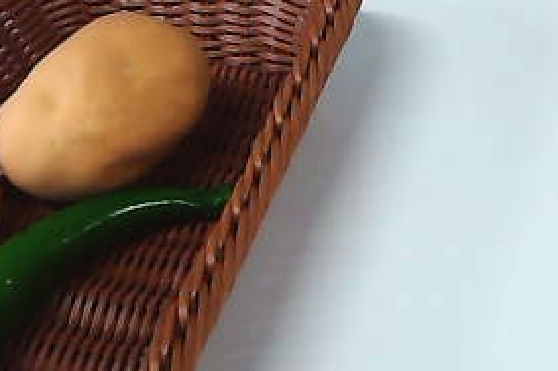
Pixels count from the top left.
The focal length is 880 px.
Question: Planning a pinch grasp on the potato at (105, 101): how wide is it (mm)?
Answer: 58 millimeters wide.

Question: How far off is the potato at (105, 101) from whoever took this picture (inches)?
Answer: Its depth is about 12.8 inches.

